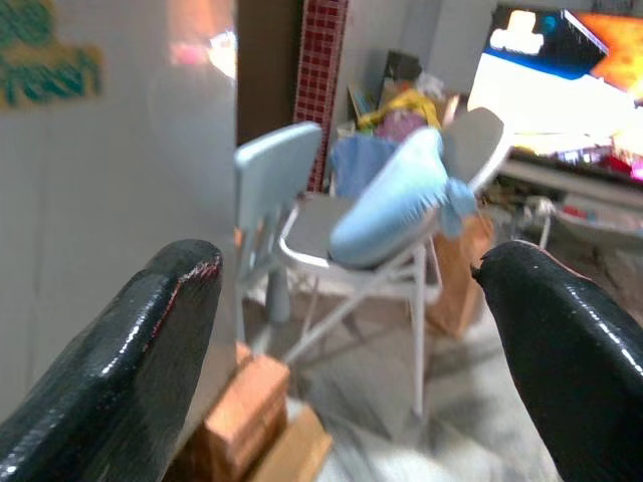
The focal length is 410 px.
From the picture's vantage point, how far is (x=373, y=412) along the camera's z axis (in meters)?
1.01

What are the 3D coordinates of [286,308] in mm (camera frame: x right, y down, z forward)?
(-107, 220, 1224)

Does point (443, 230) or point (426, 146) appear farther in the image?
point (426, 146)

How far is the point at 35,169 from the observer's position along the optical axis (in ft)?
1.11

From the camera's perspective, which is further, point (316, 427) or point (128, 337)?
point (316, 427)

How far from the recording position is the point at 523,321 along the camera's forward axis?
8.3cm

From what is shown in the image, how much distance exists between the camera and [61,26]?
326 mm

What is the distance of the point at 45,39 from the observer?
31.6 cm

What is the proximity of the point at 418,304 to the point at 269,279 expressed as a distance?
0.47 m

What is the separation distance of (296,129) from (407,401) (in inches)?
29.30

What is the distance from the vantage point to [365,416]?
99.9cm

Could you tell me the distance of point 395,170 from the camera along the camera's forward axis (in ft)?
3.11

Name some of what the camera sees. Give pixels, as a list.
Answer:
- blue cloth (362, 166)

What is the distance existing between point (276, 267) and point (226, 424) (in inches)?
18.98

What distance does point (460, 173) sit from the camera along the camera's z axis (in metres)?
0.82

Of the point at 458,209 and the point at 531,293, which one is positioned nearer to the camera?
the point at 531,293

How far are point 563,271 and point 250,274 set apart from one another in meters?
0.95

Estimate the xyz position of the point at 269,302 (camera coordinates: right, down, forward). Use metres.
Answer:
(-0.157, 0.199, 1.208)
